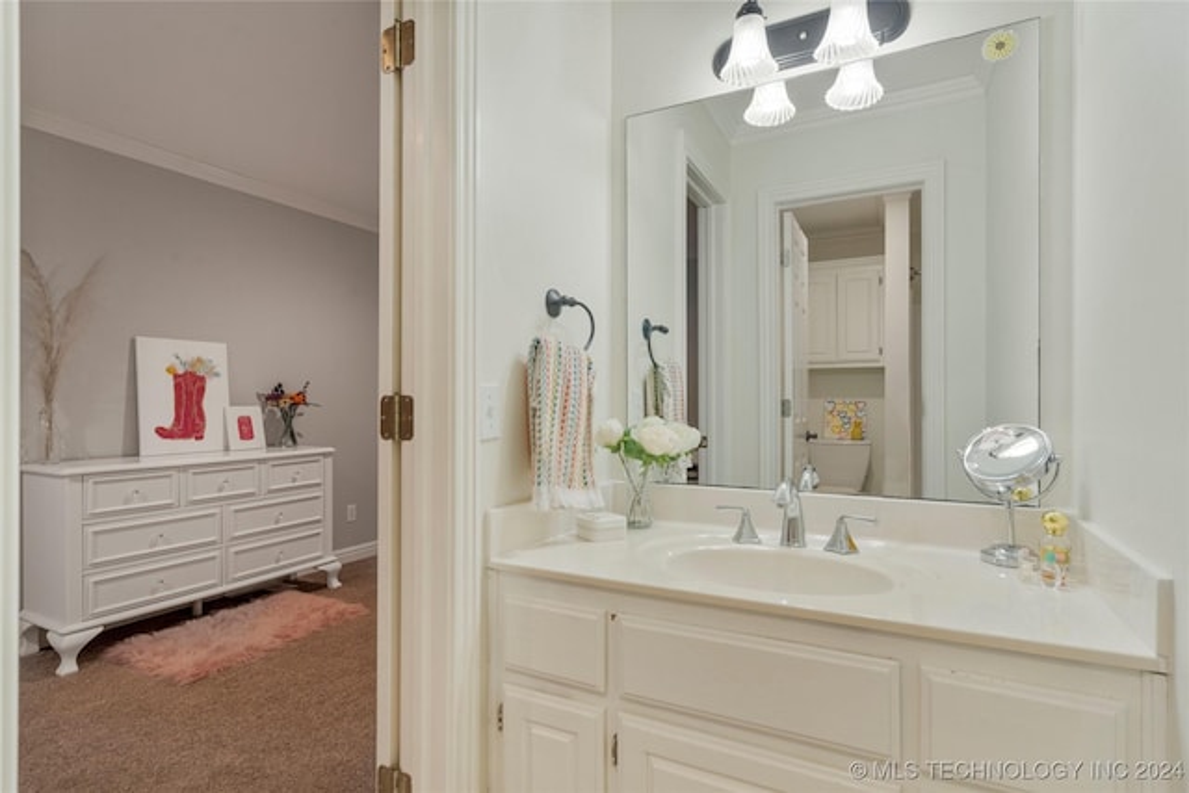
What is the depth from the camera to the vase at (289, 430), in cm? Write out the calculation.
Edge pixels: (287, 408), (289, 447)
Real size across the line of sight ≈ 23.3 cm
Size in pixels = √((289 - 287)² + (447 - 408)²) = 39 px
Focal length ≈ 630 px
Depth = focal length · real size / size in pixels = 630 · 23.3 / 39 = 376.4 cm
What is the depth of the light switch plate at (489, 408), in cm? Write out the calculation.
Edge pixels: (488, 383), (489, 441)
Real size across the line of sight ≈ 12.8 cm
Size in pixels = √((489 - 488)² + (441 - 383)²) = 58 px
Depth = focal length · real size / size in pixels = 630 · 12.8 / 58 = 139.0 cm
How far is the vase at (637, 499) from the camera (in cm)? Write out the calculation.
Edge pixels: (637, 462), (638, 529)
Real size across the line of sight ≈ 18.2 cm
Size in pixels = √((638 - 637)² + (529 - 462)²) = 67 px
Depth = focal length · real size / size in pixels = 630 · 18.2 / 67 = 171.1 cm
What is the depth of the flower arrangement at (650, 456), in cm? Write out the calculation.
Edge pixels: (647, 416), (647, 527)
Real size across the line of sight ≈ 28.9 cm
Size in pixels = 527 - 416 = 111 px
Depth = focal length · real size / size in pixels = 630 · 28.9 / 111 = 164.0 cm
